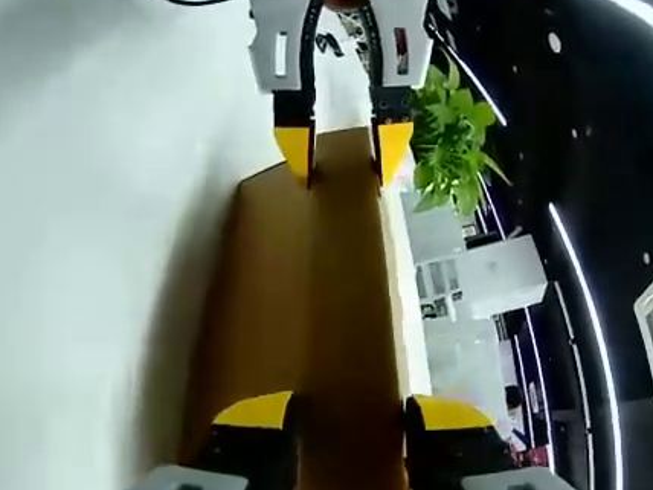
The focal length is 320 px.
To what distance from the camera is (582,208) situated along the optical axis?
109.20 inches

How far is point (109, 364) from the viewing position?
123mm

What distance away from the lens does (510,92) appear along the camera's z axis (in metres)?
3.58

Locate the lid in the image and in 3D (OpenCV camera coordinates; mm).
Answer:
(333, 309), at (3, 28, 137)

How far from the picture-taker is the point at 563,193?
310.2 cm

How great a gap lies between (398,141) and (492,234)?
17.711 ft

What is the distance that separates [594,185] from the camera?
7.980 ft

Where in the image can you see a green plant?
[453, 148]

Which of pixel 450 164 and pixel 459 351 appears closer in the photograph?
pixel 450 164

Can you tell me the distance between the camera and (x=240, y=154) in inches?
11.19

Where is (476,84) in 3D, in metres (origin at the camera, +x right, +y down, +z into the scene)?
(2.410, -2.636, 4.350)

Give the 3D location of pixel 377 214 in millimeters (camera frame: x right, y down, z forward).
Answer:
(27, -16, 169)

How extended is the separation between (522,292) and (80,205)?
17.739 ft

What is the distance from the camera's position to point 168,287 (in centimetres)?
17.5

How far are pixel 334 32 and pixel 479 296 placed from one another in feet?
15.16

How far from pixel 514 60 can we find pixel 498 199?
7.850ft

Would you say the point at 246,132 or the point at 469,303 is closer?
the point at 246,132

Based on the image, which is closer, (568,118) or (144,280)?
(144,280)

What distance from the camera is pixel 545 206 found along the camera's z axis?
3654 mm
